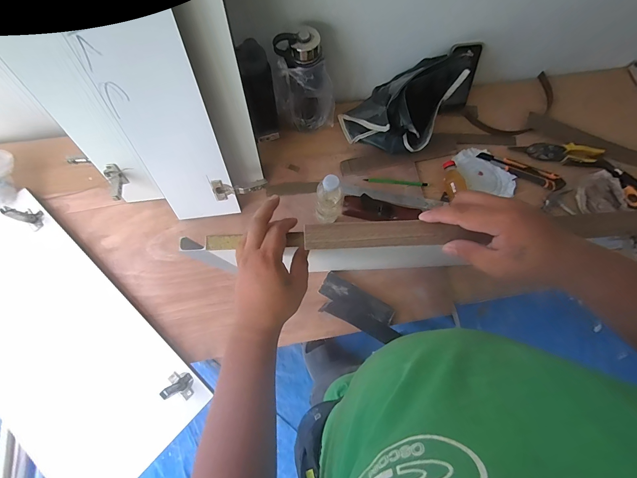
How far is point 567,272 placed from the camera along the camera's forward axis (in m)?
0.30

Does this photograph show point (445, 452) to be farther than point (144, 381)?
No

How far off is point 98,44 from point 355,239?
1.493 ft

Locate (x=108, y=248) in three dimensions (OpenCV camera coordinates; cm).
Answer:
(-50.4, 2.3, 75.4)

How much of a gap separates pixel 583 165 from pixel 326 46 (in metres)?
0.74

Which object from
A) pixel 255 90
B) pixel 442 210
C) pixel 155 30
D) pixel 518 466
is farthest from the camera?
pixel 255 90

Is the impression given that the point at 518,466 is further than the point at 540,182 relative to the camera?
No

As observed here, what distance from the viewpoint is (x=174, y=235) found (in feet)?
2.50

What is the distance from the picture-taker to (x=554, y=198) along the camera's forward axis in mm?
810

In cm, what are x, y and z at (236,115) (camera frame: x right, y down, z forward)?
(-16.0, -24.1, 61.5)

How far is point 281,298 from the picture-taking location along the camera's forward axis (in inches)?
13.74

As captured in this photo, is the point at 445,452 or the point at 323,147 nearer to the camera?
the point at 445,452

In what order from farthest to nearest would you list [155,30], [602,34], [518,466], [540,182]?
[602,34], [540,182], [155,30], [518,466]

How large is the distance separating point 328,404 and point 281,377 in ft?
2.59

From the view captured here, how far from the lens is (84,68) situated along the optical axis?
46.1cm

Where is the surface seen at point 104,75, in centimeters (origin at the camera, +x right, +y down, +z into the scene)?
(-32.3, -24.6, 47.3)

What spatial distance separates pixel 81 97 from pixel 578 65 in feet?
4.74

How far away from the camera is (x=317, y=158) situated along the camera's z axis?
33.43 inches

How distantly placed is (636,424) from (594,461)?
0.04 m

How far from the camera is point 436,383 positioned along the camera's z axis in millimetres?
272

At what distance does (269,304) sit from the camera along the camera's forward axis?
0.34m

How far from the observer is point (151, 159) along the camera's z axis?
607mm

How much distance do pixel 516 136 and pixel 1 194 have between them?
4.266 ft
